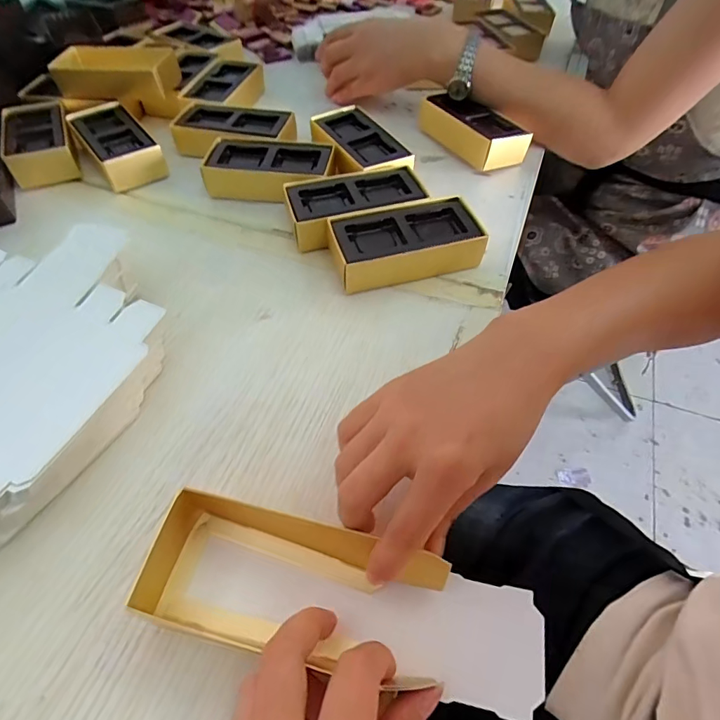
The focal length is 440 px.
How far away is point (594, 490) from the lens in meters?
1.008

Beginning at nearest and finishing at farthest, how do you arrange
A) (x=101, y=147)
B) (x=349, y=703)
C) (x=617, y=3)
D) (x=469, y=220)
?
1. (x=349, y=703)
2. (x=469, y=220)
3. (x=101, y=147)
4. (x=617, y=3)

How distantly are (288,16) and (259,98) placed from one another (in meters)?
0.247

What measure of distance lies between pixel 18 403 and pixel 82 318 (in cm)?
6.6

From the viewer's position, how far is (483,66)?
1.447 feet

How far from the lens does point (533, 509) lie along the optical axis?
450 millimetres

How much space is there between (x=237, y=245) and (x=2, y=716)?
0.322 meters

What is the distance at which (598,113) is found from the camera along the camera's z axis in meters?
0.446

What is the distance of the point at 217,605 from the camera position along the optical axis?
0.216m

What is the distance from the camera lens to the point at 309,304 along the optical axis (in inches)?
13.60

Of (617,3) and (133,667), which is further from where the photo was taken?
(617,3)

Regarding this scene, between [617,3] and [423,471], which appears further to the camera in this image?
[617,3]

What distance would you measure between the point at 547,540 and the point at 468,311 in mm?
234

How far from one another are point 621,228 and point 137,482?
714 mm

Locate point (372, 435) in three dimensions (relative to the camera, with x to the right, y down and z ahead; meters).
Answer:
(0.006, 0.036, 0.208)

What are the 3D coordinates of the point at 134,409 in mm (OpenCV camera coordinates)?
(-143, 31, 279)

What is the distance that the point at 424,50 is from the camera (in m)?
0.449

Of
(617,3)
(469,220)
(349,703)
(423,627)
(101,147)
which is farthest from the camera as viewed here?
(617,3)

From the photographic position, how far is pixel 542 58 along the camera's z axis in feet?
2.061

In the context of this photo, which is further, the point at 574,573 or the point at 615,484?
the point at 615,484

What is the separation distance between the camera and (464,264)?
0.357 meters

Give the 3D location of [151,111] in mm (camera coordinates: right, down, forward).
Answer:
(-236, -282, 501)

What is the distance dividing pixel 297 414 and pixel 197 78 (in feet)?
1.502
